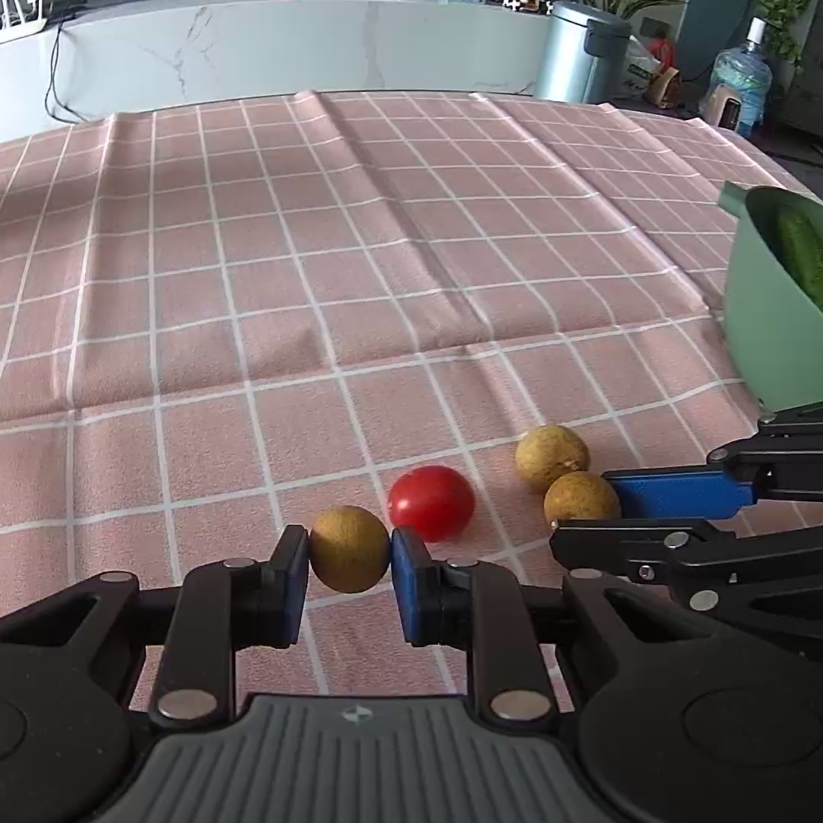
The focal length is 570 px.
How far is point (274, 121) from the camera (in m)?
0.418
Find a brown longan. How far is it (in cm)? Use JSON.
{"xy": [350, 549], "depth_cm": 13.5}
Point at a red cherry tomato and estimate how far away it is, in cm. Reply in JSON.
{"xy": [431, 503], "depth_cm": 18.4}
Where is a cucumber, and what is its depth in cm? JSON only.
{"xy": [806, 262], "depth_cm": 24.8}
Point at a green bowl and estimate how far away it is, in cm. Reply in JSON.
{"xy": [764, 323], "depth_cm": 21.9}
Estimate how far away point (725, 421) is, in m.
0.243
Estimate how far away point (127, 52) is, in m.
1.233
